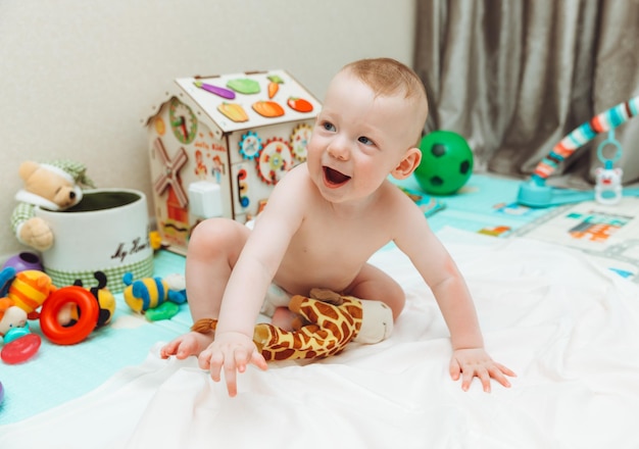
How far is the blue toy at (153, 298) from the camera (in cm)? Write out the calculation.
Endpoints: (123, 296), (186, 296)
Physical size: about 11.7 cm
Size in the image = 186 - 123 = 63 px
Focal length: about 580 px
Depth = focal length * physical size / size in the image = 580 * 11.7 / 63 = 107.7 cm
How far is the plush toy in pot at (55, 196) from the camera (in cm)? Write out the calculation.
Endpoints: (43, 162), (43, 251)
Physical size: about 18.4 cm
Size in the image = 251 - 162 = 89 px
Depth = focal length * physical size / size in the image = 580 * 18.4 / 89 = 119.9 cm
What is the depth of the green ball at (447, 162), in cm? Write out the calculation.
Endpoints: (443, 130), (443, 195)
Physical size: about 20.6 cm
Size in the image = 195 - 130 = 65 px
Depth = focal length * physical size / size in the image = 580 * 20.6 / 65 = 183.8 cm
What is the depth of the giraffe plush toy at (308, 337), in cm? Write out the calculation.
Endpoints: (192, 330), (393, 321)
Physical size: about 28.9 cm
Size in the image = sqrt((393 - 192)^2 + (330 - 321)^2) = 201 px
Depth = focal length * physical size / size in the image = 580 * 28.9 / 201 = 83.4 cm
